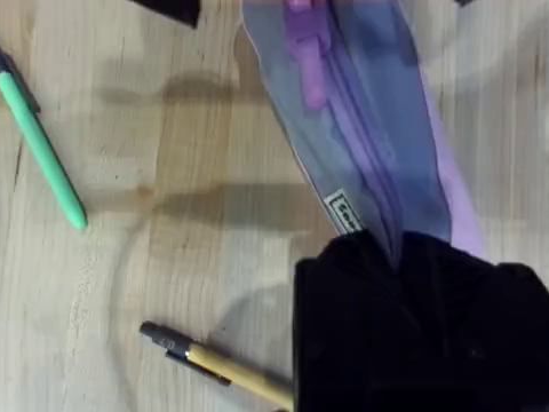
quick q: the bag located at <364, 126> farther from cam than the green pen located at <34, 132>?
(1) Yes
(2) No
(2)
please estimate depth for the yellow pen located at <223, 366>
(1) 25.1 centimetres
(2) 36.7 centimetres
(1)
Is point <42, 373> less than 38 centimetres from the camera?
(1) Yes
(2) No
(1)
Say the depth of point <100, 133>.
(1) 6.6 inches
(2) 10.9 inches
(2)
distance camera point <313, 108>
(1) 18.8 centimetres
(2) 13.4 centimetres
(1)
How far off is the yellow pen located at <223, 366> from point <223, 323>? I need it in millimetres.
26 millimetres
